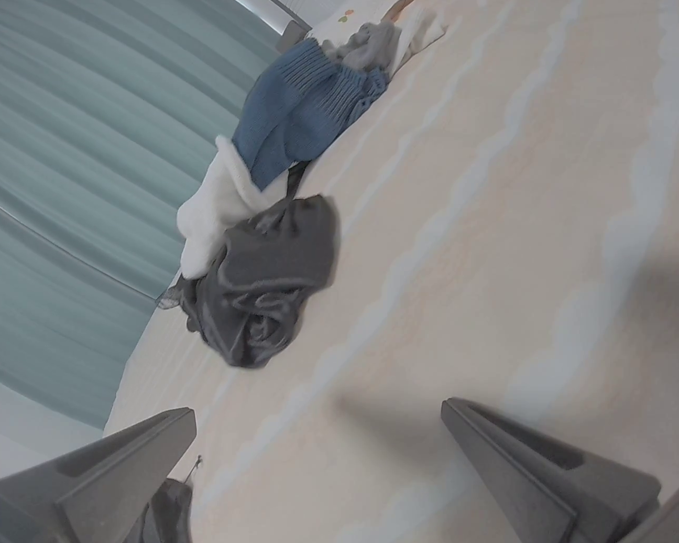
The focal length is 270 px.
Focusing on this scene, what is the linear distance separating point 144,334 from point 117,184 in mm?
838

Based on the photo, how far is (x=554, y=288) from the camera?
0.252ft

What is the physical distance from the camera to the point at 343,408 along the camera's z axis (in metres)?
0.115

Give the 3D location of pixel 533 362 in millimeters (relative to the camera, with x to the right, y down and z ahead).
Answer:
(60, 27, 72)

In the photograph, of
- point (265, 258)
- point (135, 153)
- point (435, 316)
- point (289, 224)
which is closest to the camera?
point (435, 316)

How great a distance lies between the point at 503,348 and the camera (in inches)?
3.19

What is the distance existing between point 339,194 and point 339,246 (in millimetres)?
67

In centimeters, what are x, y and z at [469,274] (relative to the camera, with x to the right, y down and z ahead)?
(5.2, 0.1, 10.5)

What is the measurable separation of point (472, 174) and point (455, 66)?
0.467 ft

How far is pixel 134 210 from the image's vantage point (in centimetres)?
125.3

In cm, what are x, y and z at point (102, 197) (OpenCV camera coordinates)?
(-129.8, -41.8, 114.3)

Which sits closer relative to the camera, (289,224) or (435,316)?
(435,316)

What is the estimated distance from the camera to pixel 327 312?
0.160 metres

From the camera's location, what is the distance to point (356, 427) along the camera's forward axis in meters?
0.105

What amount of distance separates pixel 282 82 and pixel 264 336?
0.275 metres

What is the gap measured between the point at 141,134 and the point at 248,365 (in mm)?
1557

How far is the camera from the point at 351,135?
0.940 ft

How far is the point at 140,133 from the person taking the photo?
1106 millimetres

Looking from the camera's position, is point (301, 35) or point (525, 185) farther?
point (301, 35)

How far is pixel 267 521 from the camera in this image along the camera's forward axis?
0.104 m

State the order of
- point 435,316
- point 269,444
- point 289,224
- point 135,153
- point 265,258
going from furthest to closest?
1. point 135,153
2. point 289,224
3. point 265,258
4. point 269,444
5. point 435,316

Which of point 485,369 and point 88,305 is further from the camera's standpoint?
point 88,305

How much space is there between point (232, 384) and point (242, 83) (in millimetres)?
1567
